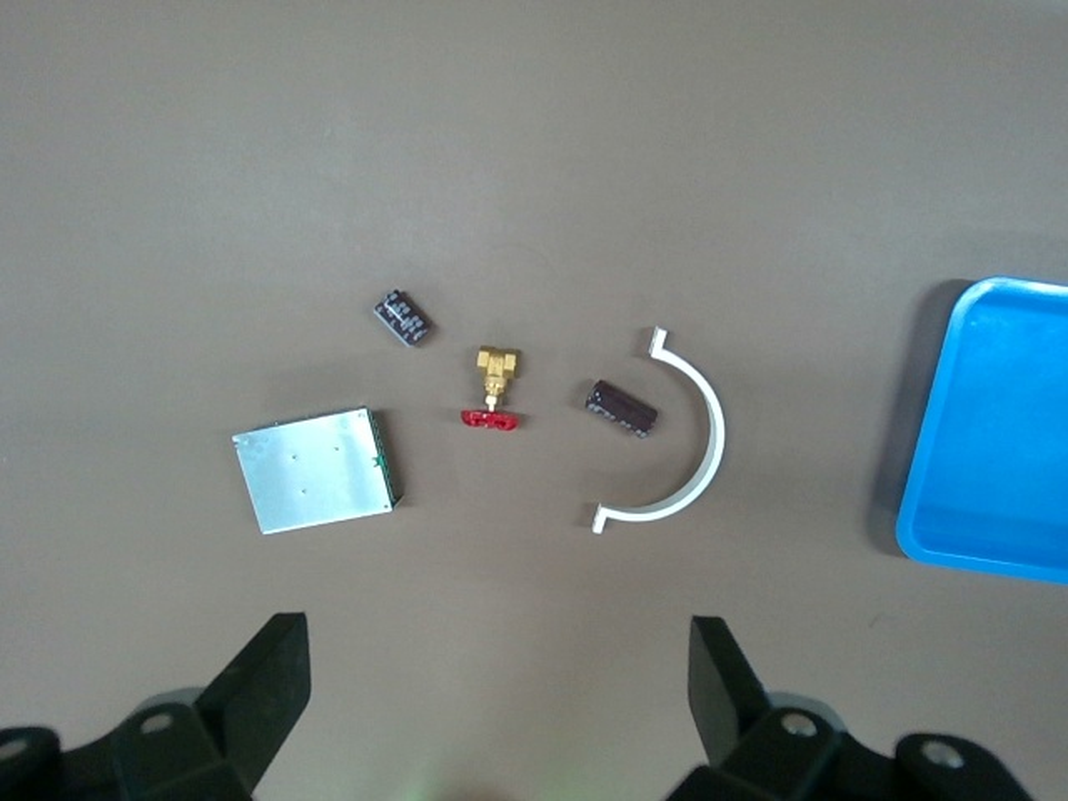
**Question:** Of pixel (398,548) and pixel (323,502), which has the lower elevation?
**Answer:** pixel (398,548)

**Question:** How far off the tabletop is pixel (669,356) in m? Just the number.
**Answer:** 0.023

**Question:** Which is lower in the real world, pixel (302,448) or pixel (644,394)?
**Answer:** pixel (644,394)

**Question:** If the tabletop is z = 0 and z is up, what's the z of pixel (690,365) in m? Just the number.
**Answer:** 0.025

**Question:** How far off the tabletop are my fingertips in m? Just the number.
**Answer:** 0.449

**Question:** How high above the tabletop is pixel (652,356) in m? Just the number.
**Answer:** 0.022

